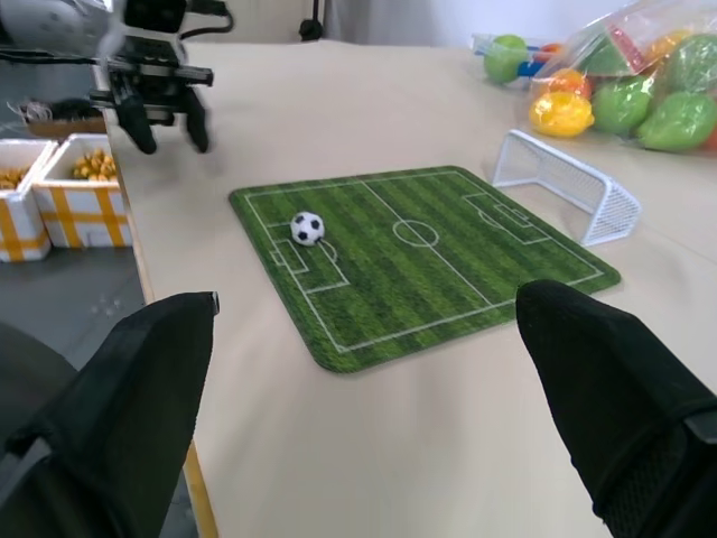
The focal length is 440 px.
Is it more than 240 mm from the camera to the spot at (586,100)? Format: JSON
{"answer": true}
How far back from the lens is the spot at (398,377) in mm? Format: JSON
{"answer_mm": 219}
Please report the distance between the lens and the spot at (669,240). (Unit: mm) Format: JSON
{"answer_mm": 375}
What's the z-distance of the spot at (199,373) from the camera in mm? Format: JSON
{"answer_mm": 90}
Estimate depth: the spot at (87,186). (Unit: mm) Format: JSON
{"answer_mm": 1405}
Tell me the distance from the viewpoint to the spot at (130,333). (Unit: mm) Format: JSON
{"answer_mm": 72}
Tell me how far into the scene the spot at (593,244) sits, measured from the camera. (Unit: mm) Format: JSON
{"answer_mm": 349}
